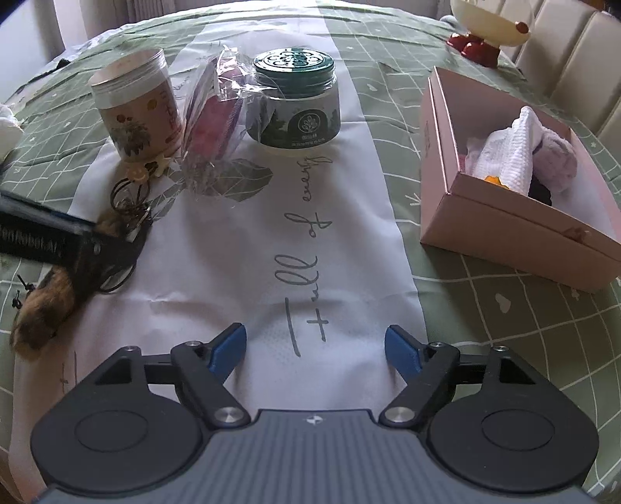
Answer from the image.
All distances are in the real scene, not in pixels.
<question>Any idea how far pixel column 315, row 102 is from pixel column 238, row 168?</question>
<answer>about 0.083 m</answer>
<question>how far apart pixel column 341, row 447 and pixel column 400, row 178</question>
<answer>about 0.219 m</answer>
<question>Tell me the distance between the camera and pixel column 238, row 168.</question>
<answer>about 0.225 m</answer>
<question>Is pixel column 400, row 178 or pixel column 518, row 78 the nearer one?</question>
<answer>pixel column 400, row 178</answer>
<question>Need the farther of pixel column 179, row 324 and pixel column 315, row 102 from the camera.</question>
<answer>pixel column 315, row 102</answer>
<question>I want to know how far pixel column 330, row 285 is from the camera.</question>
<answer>about 0.176 m</answer>
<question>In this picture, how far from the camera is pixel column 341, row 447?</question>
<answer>about 0.048 m</answer>
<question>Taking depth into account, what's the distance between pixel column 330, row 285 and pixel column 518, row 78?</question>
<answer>about 0.765 m</answer>
